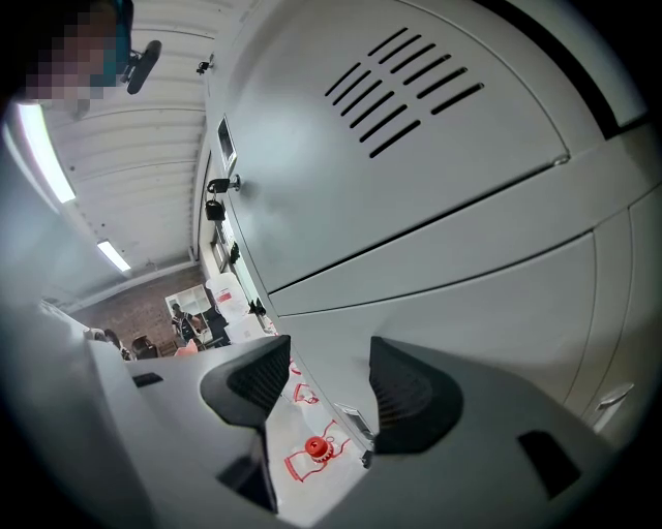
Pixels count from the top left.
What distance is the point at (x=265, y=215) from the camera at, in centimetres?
14.2 centimetres
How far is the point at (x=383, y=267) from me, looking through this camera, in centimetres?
8.4 centimetres
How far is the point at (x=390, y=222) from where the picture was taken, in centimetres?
7.5 centimetres
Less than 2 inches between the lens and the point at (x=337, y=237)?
no
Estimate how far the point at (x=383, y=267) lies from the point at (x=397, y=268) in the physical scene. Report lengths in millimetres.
8 millimetres
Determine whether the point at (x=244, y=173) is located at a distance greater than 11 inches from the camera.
no
